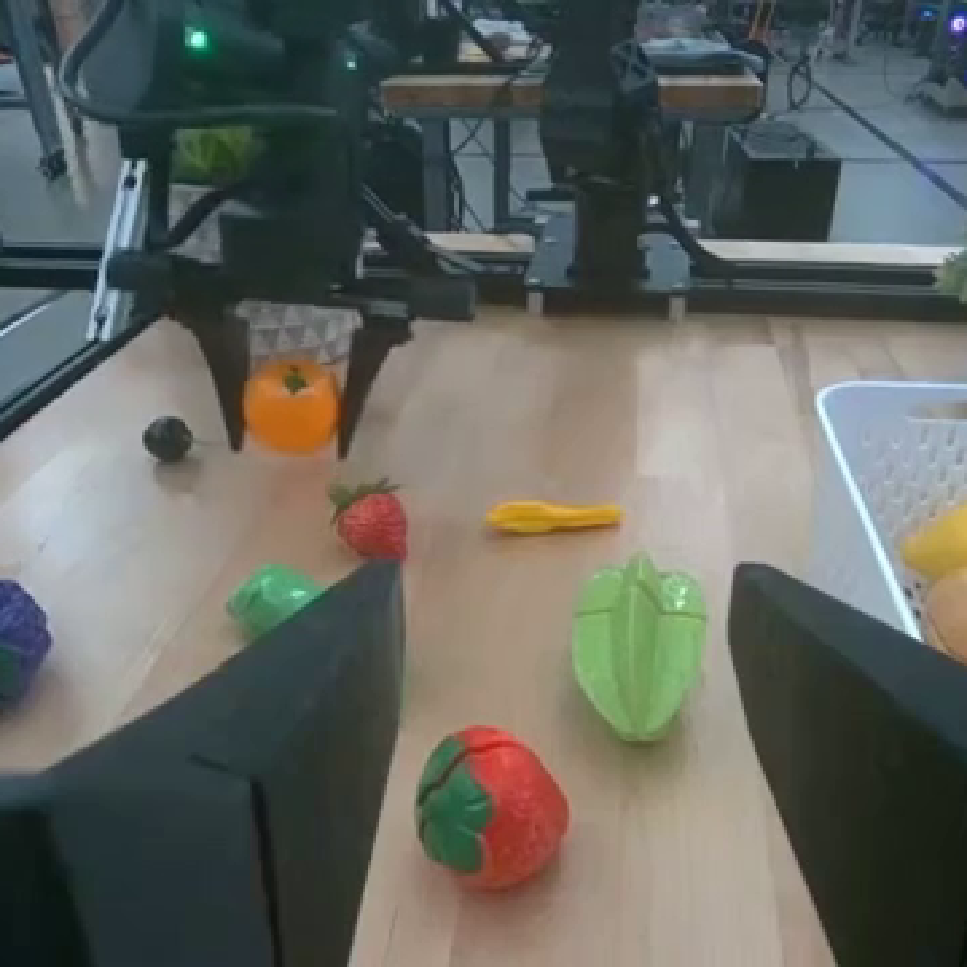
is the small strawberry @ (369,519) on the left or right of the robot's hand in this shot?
left
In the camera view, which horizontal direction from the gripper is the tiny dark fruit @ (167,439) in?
left
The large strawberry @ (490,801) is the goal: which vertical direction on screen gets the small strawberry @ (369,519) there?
down
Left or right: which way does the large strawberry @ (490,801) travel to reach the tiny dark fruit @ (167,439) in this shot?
left
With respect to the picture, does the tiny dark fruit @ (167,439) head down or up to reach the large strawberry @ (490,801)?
down
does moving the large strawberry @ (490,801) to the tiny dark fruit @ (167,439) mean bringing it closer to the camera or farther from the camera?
farther
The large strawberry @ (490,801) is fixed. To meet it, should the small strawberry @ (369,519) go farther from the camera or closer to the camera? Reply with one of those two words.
closer
